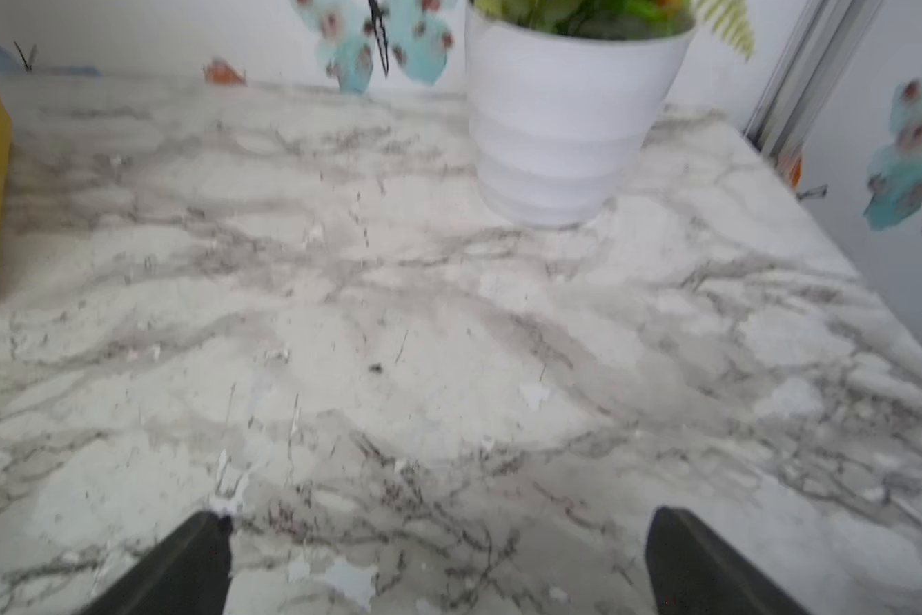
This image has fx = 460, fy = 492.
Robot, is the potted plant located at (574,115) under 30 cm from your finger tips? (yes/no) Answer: yes
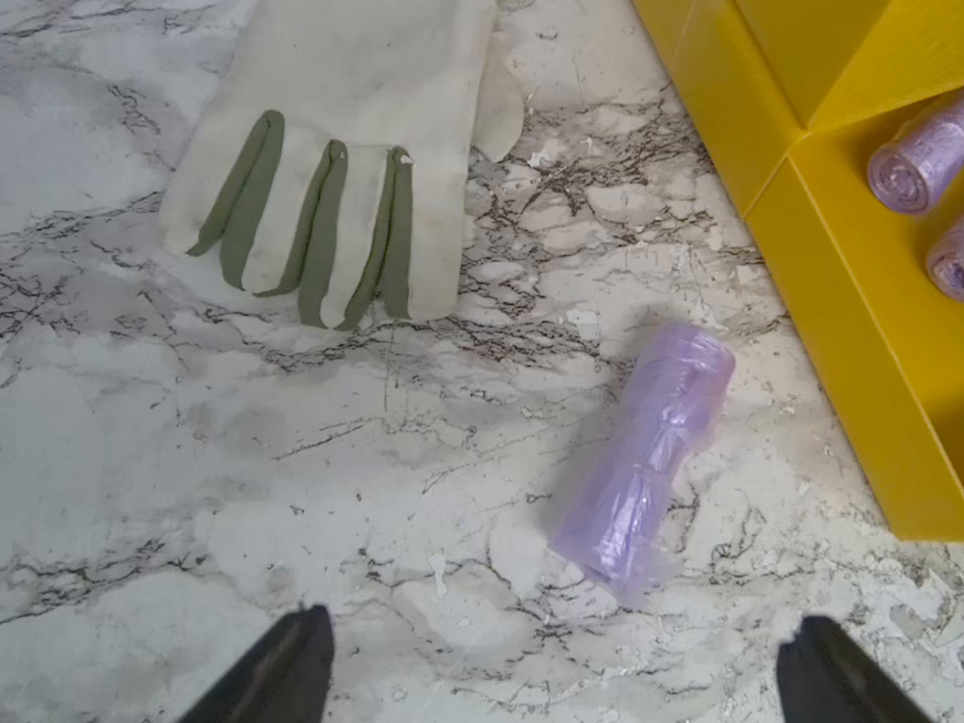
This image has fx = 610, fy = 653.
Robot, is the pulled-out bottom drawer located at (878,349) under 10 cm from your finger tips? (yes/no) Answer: no
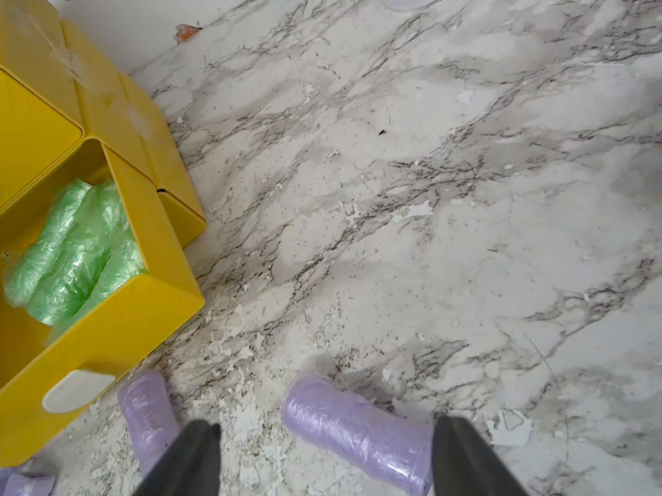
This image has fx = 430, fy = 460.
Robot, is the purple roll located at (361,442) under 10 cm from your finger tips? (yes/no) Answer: no
